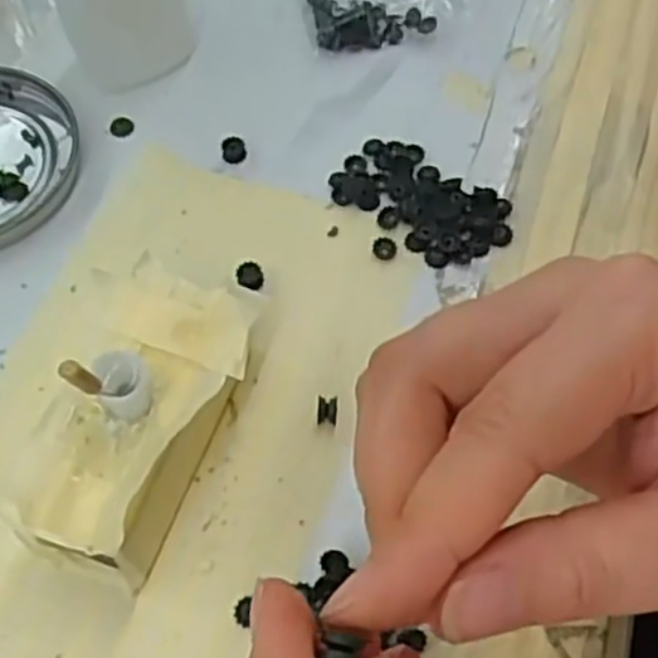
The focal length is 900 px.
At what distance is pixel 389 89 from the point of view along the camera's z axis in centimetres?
33.7

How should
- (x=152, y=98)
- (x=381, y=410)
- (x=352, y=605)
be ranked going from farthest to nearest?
(x=152, y=98), (x=381, y=410), (x=352, y=605)

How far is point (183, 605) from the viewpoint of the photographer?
25.1 centimetres

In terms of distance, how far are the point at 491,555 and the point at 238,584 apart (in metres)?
0.113

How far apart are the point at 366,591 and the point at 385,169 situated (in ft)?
0.635

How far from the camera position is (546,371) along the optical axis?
0.163 metres

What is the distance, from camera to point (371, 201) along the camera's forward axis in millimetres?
311

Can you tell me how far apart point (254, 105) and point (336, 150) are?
0.125 ft

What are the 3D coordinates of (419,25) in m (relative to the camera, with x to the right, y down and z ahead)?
(0.035, -0.118, 0.347)

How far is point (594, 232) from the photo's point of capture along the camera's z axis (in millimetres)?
305

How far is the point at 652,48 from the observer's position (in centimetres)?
33.9

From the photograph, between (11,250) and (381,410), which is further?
(11,250)

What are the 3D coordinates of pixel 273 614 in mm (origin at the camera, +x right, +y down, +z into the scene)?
(-9, 47, 152)

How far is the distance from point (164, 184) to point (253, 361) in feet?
0.259

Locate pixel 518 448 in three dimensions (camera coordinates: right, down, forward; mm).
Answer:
(33, 21, 157)

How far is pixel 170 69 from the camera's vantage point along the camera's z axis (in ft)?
1.123

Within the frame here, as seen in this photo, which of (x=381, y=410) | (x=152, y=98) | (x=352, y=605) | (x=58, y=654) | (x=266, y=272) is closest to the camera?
(x=352, y=605)

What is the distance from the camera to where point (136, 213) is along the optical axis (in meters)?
0.312

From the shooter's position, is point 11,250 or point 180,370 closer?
point 180,370

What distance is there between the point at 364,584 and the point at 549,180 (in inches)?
7.89

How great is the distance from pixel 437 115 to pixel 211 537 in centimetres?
17.1

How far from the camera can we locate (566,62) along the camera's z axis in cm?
34.0

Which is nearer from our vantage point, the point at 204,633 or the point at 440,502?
the point at 440,502
